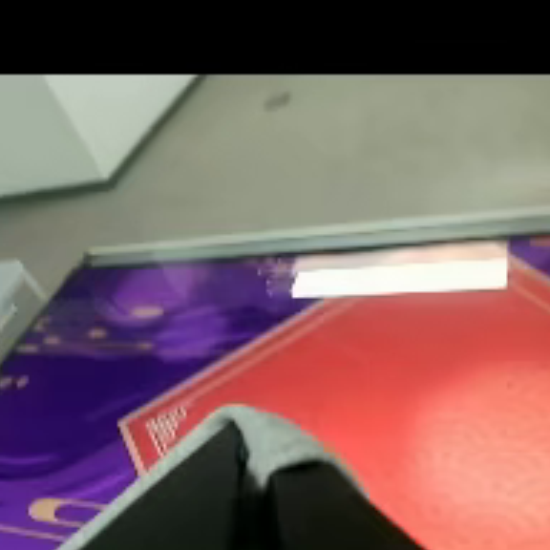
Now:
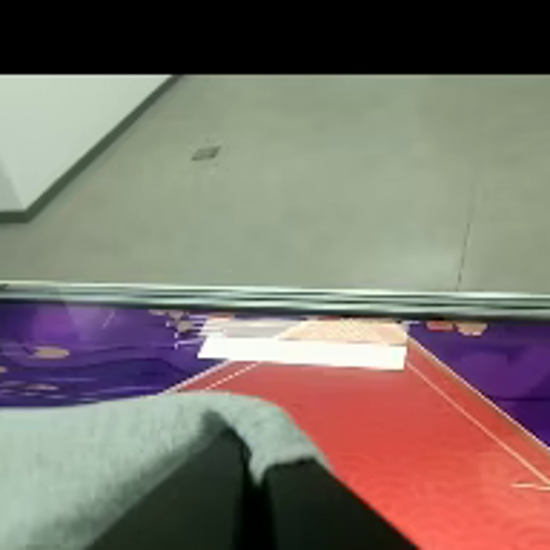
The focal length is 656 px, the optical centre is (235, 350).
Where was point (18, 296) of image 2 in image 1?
[109, 262]
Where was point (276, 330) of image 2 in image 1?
[370, 265]
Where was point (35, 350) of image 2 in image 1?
[132, 311]
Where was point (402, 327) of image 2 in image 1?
[502, 247]
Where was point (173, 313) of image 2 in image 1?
[264, 261]
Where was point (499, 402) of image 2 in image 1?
out of view
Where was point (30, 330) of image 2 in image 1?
[124, 293]
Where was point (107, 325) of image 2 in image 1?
[198, 279]
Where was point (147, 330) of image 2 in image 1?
[237, 280]
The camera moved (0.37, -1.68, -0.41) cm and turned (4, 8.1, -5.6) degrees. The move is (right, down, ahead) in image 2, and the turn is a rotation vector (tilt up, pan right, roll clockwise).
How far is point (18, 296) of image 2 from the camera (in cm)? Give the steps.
Match in image 1: (109, 262)
Lens distortion: small
Without the rotation = (109, 262) rotated by (-4, -8.1, 5.6) degrees = (18, 289)
Shift in y = 289 − 296 = -7 px, too small to triangulate
Depth ≈ 137.0 cm
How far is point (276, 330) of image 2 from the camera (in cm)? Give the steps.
Match in image 1: (370, 265)
Lens distortion: small
Without the rotation = (370, 265) rotated by (-4, -8.1, 5.6) degrees = (280, 321)
Shift in y = 321 − 330 = -9 px, too small to triangulate
Depth ≈ 112.7 cm
